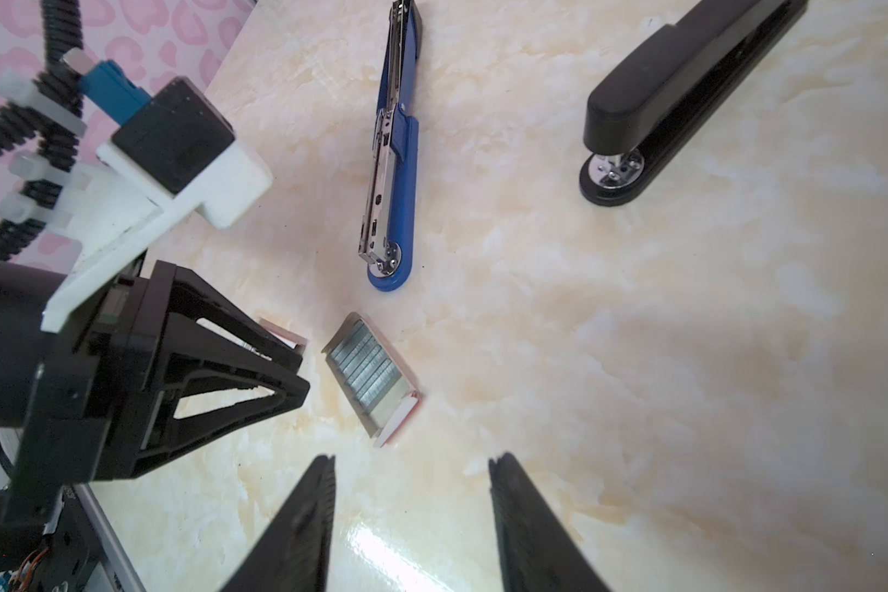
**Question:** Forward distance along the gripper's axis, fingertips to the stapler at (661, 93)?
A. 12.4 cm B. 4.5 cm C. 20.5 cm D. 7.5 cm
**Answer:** A.

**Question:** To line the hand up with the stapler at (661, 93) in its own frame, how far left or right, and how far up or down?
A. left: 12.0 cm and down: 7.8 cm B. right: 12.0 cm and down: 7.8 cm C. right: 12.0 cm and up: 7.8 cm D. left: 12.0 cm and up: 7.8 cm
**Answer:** C.

